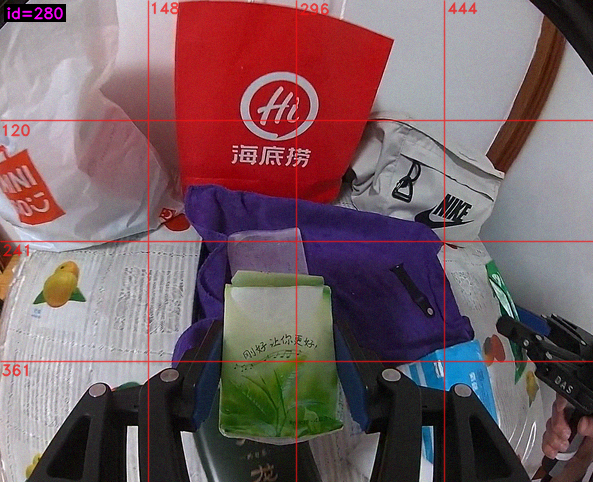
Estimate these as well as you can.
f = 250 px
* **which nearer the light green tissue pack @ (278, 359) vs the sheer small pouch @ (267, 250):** The light green tissue pack.
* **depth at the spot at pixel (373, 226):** 37cm.
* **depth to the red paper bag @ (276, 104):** 25cm.
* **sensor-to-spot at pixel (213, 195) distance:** 30cm.
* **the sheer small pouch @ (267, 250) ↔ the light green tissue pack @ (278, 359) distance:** 20cm.
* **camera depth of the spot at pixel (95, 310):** 20cm.
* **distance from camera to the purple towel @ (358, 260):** 34cm.
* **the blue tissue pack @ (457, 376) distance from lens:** 20cm.
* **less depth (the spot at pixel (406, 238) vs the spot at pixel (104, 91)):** The spot at pixel (104, 91).
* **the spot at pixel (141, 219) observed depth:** 26cm.
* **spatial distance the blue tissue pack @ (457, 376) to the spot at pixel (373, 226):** 24cm.
